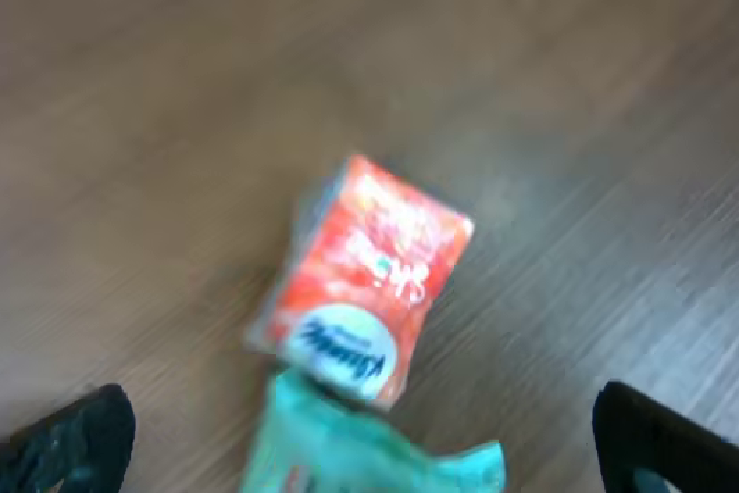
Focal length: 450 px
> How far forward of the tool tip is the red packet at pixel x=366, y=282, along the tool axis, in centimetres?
Around 5.4 centimetres
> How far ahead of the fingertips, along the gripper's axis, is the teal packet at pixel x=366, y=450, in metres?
Around 0.024 metres
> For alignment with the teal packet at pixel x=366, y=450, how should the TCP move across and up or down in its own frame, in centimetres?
0.1 centimetres right / 4.2 centimetres down
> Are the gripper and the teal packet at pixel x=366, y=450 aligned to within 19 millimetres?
No
